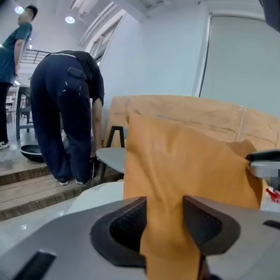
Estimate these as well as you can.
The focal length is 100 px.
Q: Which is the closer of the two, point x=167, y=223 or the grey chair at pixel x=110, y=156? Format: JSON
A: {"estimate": "point x=167, y=223"}
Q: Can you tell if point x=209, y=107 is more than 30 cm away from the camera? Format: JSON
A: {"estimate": true}
